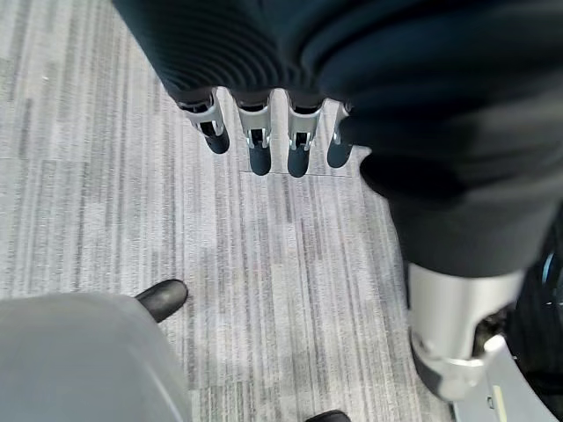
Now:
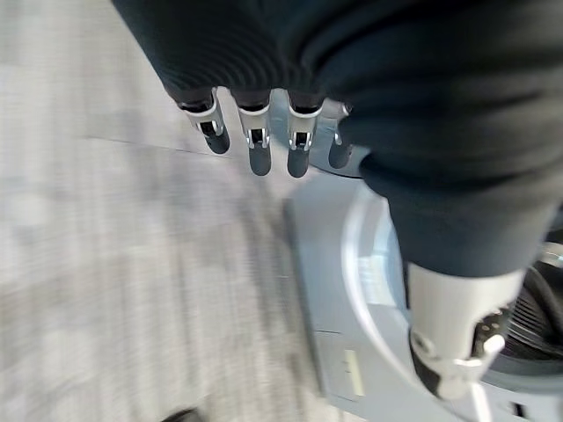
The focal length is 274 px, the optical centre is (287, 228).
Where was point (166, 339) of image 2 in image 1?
[302, 350]
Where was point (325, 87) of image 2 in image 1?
on the gripper
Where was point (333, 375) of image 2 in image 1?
[466, 409]
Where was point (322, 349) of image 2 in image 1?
hidden
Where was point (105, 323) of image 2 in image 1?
[255, 331]
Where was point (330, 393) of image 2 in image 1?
out of view
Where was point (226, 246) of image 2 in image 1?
[350, 265]
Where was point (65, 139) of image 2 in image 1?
[223, 171]
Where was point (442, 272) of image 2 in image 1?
on the gripper
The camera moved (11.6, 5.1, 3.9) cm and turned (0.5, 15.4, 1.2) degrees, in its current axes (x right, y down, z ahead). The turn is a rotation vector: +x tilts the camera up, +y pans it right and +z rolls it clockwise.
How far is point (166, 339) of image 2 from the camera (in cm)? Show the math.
In image 1: (302, 350)
Lens distortion: small
Without the rotation = (302, 350) rotated by (-0.5, -15.4, -1.2) degrees = (230, 356)
Disparity in x = 230 − 166 = 64 px
Pixels from centre = 230 − 287 = -57 px
Depth = (focal length × move right − pixels from centre × move ahead) ÷ disparity = (274 × 11.6 − (-57) × 3.9) ÷ 64 = (3178.4 − (-222.3)) ÷ 64 = 3400.7 ÷ 64 = 53.1 cm
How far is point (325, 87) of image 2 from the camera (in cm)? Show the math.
In image 1: it moves with the camera, so can't triangulate
Depth ≈ 6.9 cm
